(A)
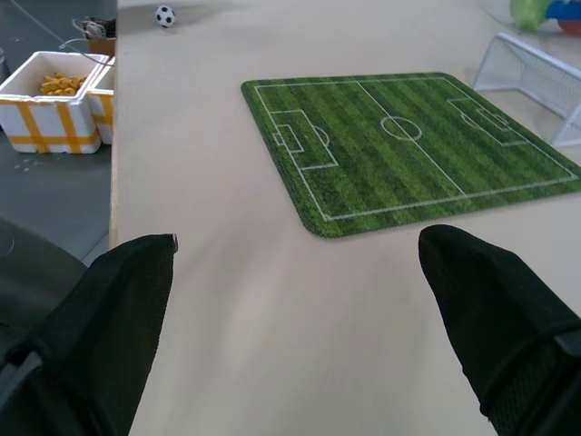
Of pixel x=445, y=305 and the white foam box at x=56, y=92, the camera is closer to pixel x=445, y=305.
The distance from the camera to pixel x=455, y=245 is 8.3cm.
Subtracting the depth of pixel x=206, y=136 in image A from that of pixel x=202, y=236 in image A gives -7.0cm.
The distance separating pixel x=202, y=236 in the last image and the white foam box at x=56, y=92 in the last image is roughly 151.9cm.
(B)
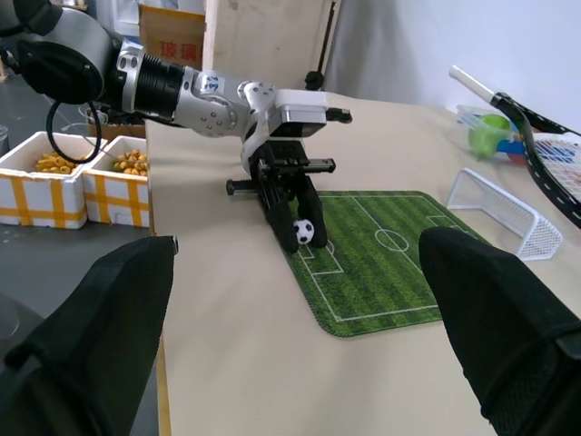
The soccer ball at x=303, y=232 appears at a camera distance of 31.6cm.
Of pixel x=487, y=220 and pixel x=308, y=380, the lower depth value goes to pixel x=308, y=380.
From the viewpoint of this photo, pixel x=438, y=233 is 9.0cm away.
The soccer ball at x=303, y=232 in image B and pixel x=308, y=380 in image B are 13.5cm apart.
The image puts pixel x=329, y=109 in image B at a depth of 34.8cm.
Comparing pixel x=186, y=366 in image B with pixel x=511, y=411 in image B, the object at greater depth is pixel x=186, y=366 in image B.
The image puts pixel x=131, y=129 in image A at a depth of 26.5cm.
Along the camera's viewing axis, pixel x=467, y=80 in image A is 37.9cm out.
